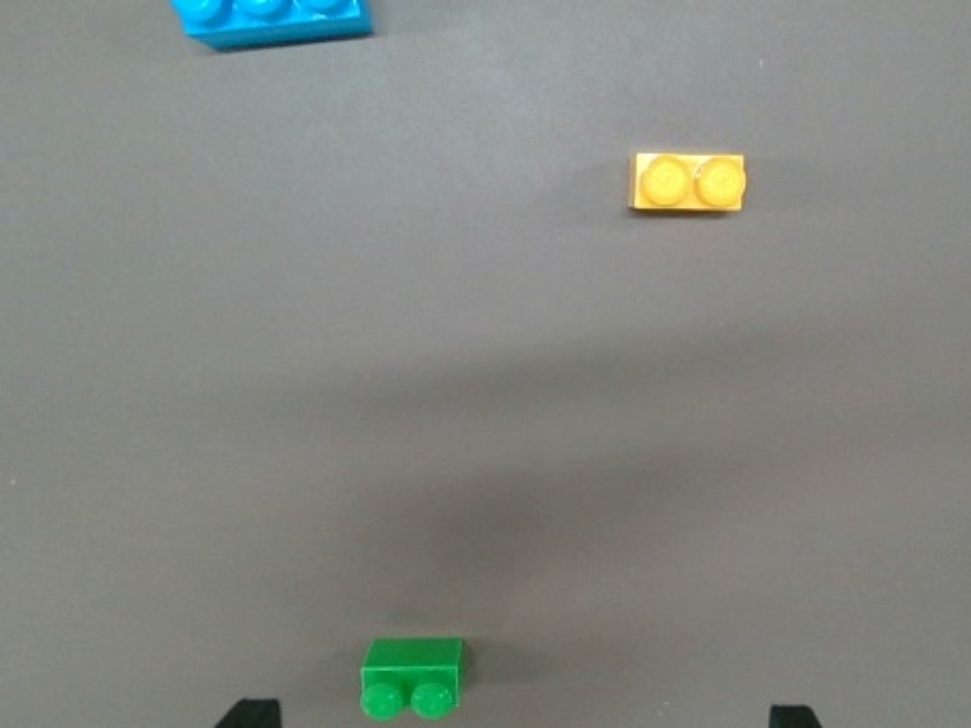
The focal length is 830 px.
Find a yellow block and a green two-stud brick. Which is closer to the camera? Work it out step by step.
Yellow block: at (671, 182), depth: about 45.8 cm
Green two-stud brick: at (407, 671), depth: about 54.4 cm
Depths: 45.8 < 54.4
Answer: yellow block
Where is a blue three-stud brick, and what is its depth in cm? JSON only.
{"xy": [245, 5], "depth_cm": 41.6}
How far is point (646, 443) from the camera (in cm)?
54.5
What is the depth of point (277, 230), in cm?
49.6
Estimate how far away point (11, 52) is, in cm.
46.1
